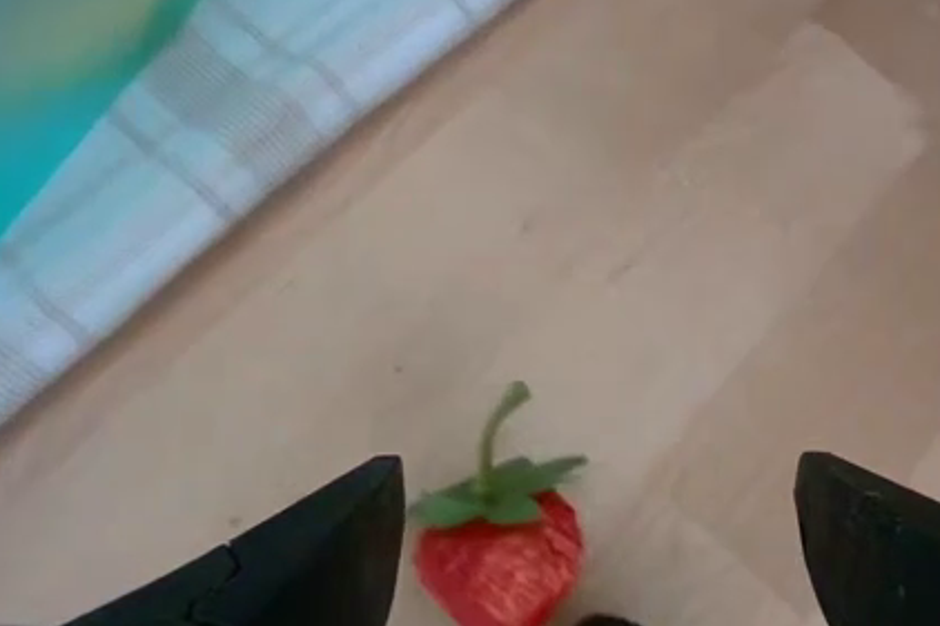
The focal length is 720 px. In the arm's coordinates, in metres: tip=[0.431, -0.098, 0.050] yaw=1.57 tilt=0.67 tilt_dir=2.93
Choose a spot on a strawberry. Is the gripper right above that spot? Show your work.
Strawberry: pixel (502, 540)
Spot straight below the gripper: (549, 506)
Offset right in the picture ≈ -0.009 m
Offset up in the picture ≈ -0.006 m
Picture right, in the arm's axes = (cos(yaw), sin(yaw)) = (cos(1.57), sin(1.57)) = (0.001, 1.000)
Picture up, in the arm's axes = (-sin(yaw), cos(yaw)) = (-1.000, 0.001)
Move = offset right * picture right + offset up * picture up = -0.009 * (0.001, 1.000) + (-0.006) * (-1.000, 0.001) = (0.006, -0.009) m
Goal = tip + move = (0.431, -0.098) + (0.006, -0.009) = (0.437, -0.107) m
Length of the move = sqrt(0.006^2 + (-0.009)^2) = 0.011 m
Lined up (within 0.02 m)? 0.011 < 0.02, so yes
